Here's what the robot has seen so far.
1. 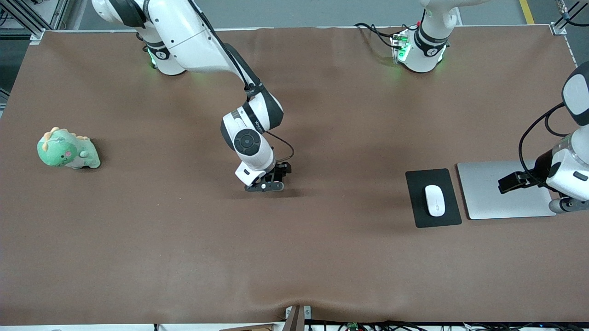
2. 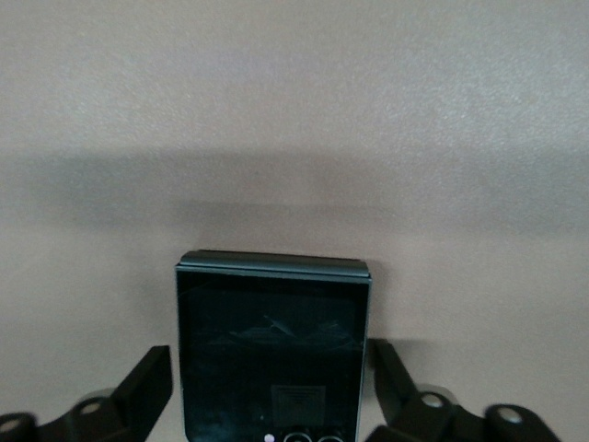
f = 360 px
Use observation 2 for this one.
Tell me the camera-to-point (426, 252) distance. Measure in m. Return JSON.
{"result_m": 0.135}
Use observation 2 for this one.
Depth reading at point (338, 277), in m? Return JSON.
{"result_m": 0.124}
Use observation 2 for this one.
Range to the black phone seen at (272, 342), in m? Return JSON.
{"result_m": 0.130}
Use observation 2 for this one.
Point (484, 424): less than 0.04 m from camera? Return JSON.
{"result": false}
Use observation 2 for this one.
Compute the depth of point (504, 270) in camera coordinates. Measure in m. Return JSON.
{"result_m": 0.134}
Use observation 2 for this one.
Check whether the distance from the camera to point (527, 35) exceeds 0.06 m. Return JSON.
{"result": true}
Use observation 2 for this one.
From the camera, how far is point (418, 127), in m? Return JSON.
{"result_m": 0.126}
